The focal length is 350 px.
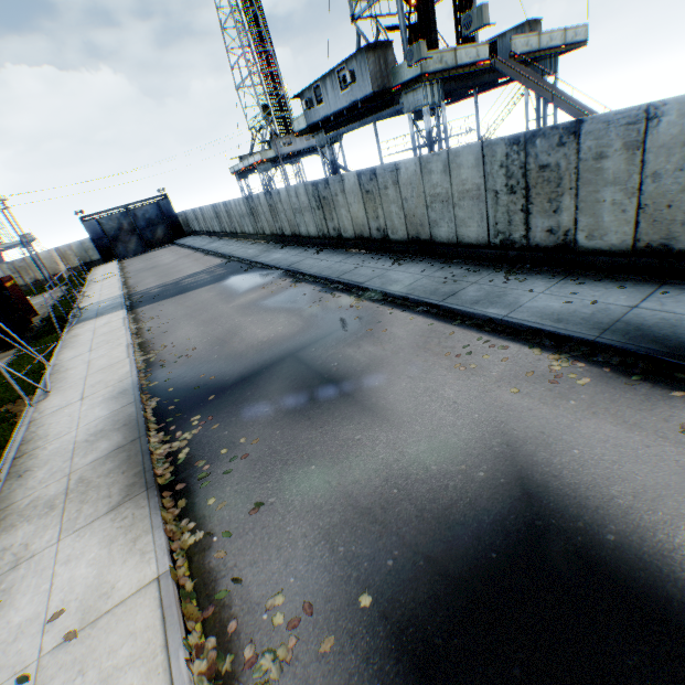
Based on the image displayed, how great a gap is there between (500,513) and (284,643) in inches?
111

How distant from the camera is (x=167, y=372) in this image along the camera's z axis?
10616 millimetres

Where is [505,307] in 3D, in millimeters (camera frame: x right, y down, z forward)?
(3845, -837, 8377)

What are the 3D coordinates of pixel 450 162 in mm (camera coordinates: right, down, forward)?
(3272, -5468, 10723)

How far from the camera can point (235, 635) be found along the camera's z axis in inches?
153

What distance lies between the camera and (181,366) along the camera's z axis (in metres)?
10.7

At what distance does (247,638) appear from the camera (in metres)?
3.84

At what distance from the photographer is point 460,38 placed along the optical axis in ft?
65.5

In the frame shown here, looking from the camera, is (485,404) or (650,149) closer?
(485,404)

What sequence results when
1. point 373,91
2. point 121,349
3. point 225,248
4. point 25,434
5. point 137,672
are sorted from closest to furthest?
point 137,672, point 25,434, point 121,349, point 373,91, point 225,248

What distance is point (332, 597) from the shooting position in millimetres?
3981

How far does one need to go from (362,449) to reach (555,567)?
2.90m

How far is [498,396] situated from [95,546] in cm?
672

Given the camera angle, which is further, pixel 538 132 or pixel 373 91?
pixel 373 91

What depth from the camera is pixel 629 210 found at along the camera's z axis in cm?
765

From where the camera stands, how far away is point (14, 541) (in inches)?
225

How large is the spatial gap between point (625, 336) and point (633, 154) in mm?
3891

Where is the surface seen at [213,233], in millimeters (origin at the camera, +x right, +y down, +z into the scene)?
(-14911, -12593, 40377)

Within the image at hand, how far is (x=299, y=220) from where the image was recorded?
20.8 m

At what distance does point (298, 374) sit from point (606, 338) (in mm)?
6242

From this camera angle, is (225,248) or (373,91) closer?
(373,91)

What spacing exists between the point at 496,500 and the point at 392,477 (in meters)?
1.41

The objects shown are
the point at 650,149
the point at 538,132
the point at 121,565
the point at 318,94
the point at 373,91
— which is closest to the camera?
the point at 121,565
